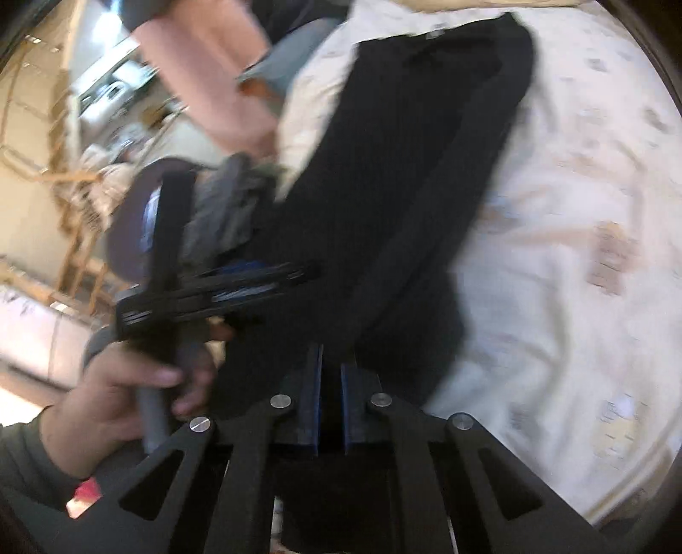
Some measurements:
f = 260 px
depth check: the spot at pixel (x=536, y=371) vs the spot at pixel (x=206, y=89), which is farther The spot at pixel (x=206, y=89).
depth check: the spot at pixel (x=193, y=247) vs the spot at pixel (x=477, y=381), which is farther The spot at pixel (x=193, y=247).
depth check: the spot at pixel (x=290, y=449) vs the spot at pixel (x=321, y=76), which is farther The spot at pixel (x=321, y=76).
